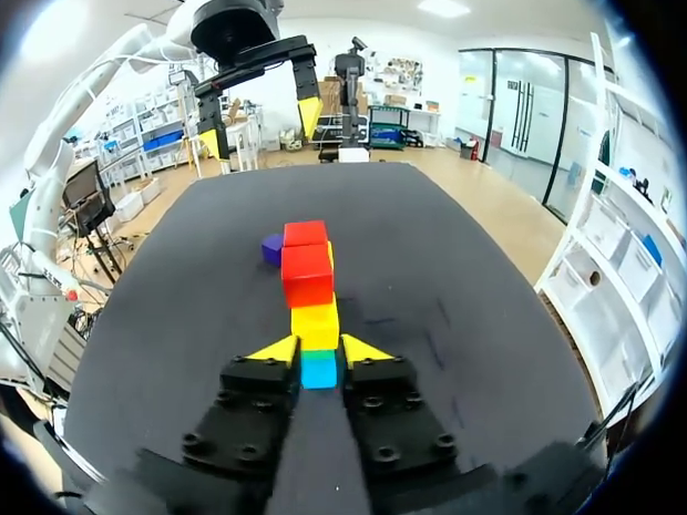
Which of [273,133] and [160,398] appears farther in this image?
[273,133]

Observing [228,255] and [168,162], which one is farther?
[168,162]

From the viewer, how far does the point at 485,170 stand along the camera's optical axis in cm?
326.3

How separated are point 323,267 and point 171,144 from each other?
4.646 m

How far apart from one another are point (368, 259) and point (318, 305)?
0.612 ft

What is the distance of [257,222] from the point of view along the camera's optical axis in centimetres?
40.0

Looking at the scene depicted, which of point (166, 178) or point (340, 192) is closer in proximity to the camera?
point (340, 192)

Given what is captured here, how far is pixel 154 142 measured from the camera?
2839 millimetres

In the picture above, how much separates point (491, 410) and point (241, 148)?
282.7cm

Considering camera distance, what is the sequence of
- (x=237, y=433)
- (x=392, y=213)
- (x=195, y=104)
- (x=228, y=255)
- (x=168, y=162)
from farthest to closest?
(x=168, y=162) → (x=195, y=104) → (x=392, y=213) → (x=228, y=255) → (x=237, y=433)

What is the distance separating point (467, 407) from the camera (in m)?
0.166

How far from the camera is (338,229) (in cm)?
38.4

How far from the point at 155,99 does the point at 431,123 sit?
5379mm

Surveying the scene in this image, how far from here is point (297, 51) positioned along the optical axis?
6.01 inches

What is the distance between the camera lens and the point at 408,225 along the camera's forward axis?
39.8 cm

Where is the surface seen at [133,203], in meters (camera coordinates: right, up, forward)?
(-2.513, 0.645, 1.913)

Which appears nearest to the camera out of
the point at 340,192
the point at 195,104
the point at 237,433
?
the point at 237,433

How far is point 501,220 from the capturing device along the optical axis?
196.5 cm

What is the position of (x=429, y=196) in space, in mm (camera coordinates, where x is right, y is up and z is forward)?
(196, 136, 494)

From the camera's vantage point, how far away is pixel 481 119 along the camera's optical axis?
10.987 ft

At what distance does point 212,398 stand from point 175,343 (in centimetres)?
8.4

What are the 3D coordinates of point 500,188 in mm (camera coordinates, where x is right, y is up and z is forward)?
(2210, 935, 2640)

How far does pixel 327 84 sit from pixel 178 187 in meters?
2.738
